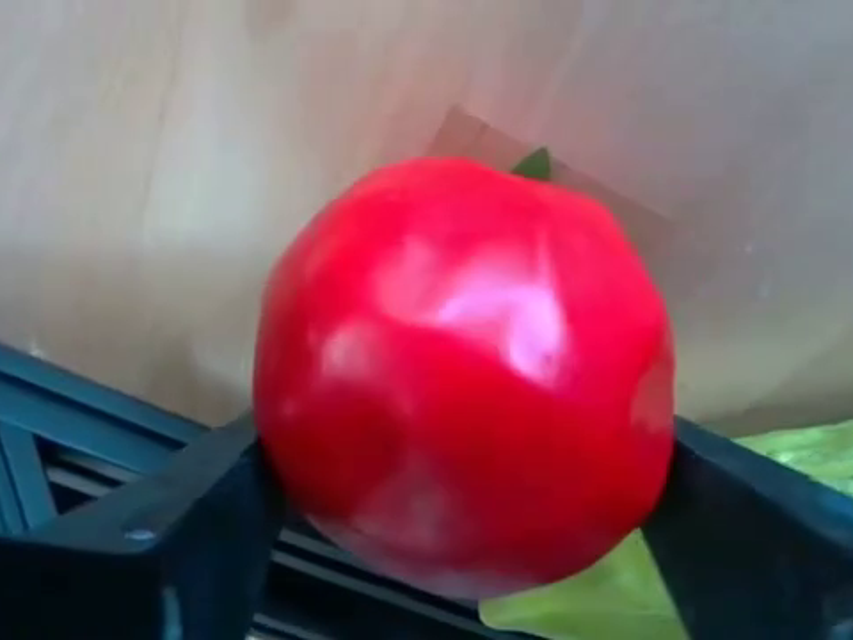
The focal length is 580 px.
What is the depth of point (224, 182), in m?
0.13
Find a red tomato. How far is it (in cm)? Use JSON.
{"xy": [466, 354], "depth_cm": 7.2}
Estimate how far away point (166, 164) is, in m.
0.13
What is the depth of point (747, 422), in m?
0.16
